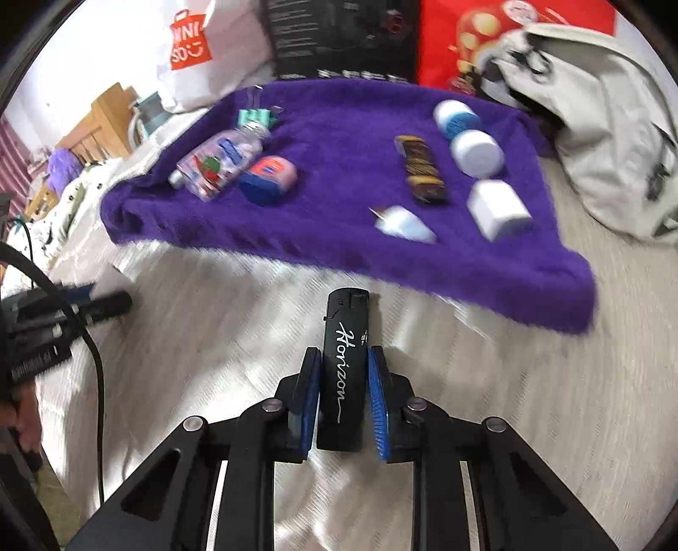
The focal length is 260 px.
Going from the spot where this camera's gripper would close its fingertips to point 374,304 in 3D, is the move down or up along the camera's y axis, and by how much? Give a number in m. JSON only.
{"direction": "up", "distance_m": 0.028}

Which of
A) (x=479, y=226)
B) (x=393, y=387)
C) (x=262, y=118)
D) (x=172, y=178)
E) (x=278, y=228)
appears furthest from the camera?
(x=262, y=118)

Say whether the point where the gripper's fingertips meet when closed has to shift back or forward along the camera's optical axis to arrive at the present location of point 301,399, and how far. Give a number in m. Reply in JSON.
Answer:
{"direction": "back", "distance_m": 0.047}

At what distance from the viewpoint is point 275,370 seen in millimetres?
126

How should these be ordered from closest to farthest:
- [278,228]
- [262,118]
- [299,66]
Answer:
[278,228] < [262,118] < [299,66]

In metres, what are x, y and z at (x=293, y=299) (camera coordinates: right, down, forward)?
(-0.028, 0.006, 0.143)

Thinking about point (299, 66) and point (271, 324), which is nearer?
point (271, 324)

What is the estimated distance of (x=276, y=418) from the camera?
73 mm

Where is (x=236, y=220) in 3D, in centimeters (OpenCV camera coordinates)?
(-5.7, -3.6, 12.7)

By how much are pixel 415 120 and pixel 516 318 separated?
20.3 cm

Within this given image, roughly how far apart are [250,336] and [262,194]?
0.096 metres

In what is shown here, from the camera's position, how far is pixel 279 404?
0.078 meters

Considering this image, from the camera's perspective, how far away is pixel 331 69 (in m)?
0.264

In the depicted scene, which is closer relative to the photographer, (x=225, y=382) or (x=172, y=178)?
(x=225, y=382)

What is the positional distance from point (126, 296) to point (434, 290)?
0.204 m

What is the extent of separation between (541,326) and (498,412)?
5.6cm

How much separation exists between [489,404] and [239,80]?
469mm

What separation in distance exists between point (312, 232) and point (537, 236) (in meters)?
0.128

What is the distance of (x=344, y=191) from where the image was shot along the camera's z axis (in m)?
0.172

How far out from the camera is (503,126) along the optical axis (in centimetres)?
17.7

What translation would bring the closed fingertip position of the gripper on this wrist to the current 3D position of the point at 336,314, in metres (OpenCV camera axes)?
(-0.005, -0.024, -0.003)

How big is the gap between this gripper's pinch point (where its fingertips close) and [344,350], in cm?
1.4

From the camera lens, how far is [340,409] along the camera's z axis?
105mm

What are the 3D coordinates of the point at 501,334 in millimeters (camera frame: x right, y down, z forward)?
(86, 25, 123)

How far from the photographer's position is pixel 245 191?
170mm

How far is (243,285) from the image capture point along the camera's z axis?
15.1cm

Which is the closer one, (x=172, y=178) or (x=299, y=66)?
(x=172, y=178)
